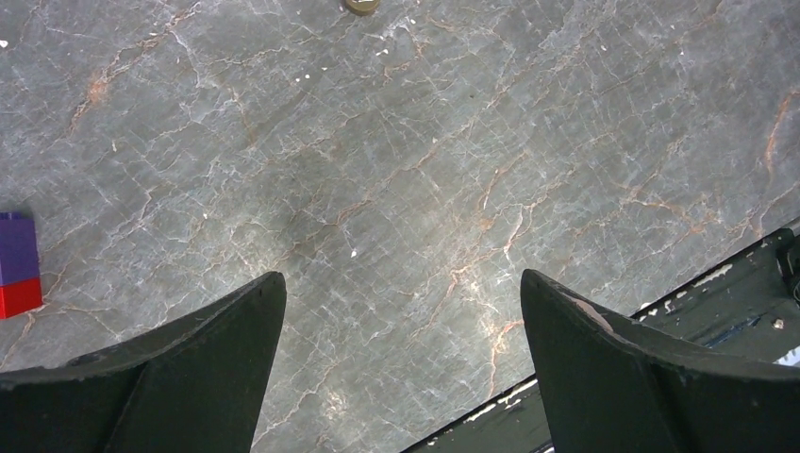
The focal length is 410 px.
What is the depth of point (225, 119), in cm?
28.0
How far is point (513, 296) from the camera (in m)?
0.335
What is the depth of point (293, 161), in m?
0.292
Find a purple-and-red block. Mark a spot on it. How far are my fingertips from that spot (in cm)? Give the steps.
Where the fingertips would meet: at (401, 278), depth ≈ 14.9 cm
Purple-and-red block: at (21, 287), depth ≈ 24.5 cm
Forward = object depth − fingertip depth = 24.5 − 14.9 = 9.6 cm
Right of the fingertips ≈ -23.2 cm
Down from the fingertips ≈ 1.8 cm
Straight-line distance = √(forward² + right² + down²) = √(9.6² + (-23.2)² + 1.8²) = 25.2 cm
